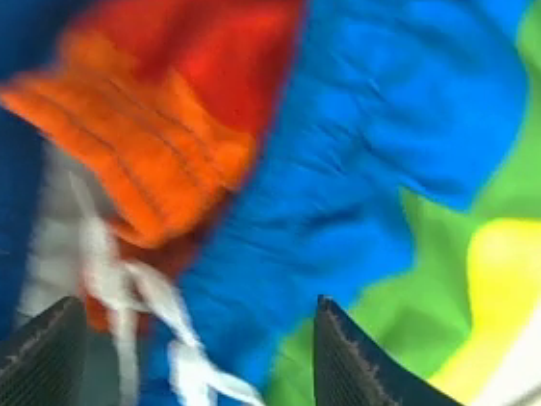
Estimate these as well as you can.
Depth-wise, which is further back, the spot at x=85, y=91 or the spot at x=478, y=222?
spot at x=478, y=222
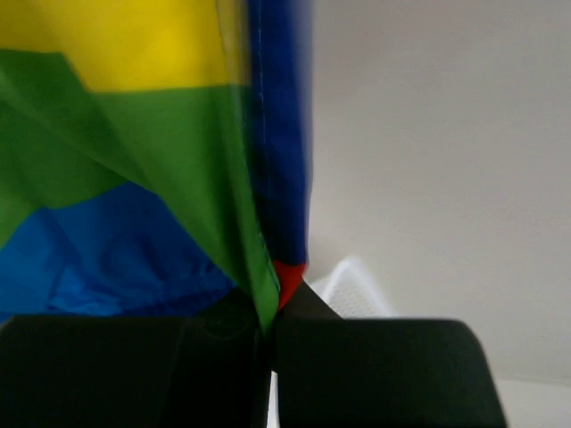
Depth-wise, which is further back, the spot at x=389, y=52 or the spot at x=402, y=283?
spot at x=402, y=283
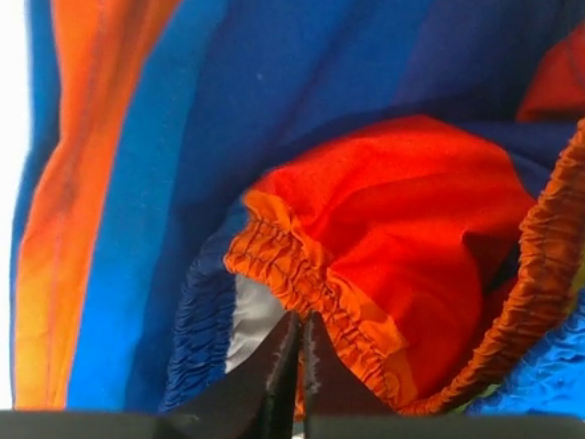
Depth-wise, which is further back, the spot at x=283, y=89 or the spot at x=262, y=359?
spot at x=283, y=89
